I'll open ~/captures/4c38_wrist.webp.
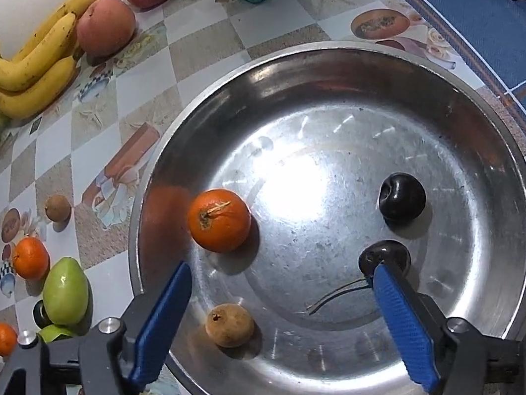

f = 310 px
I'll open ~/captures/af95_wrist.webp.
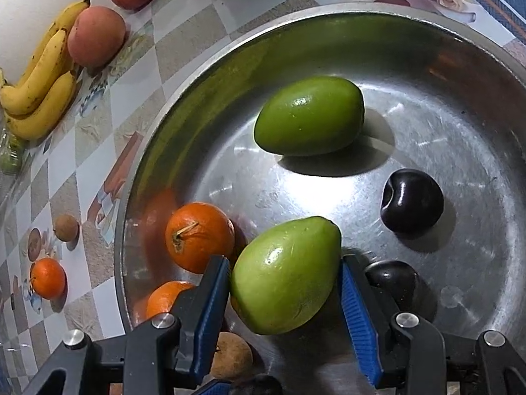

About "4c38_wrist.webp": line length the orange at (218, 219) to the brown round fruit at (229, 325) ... 5.8 cm
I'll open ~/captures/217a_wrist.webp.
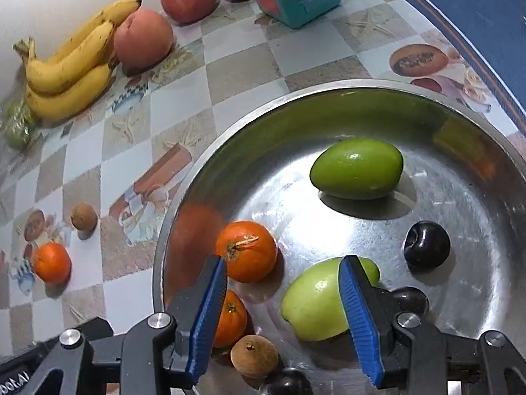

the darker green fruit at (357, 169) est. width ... 3.5 cm
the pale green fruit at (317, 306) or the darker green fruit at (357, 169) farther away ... the darker green fruit
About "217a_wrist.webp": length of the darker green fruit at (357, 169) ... 5.4 cm
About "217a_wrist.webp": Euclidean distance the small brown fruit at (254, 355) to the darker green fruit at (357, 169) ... 11.6 cm
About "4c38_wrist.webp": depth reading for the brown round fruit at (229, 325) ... 14.8 cm
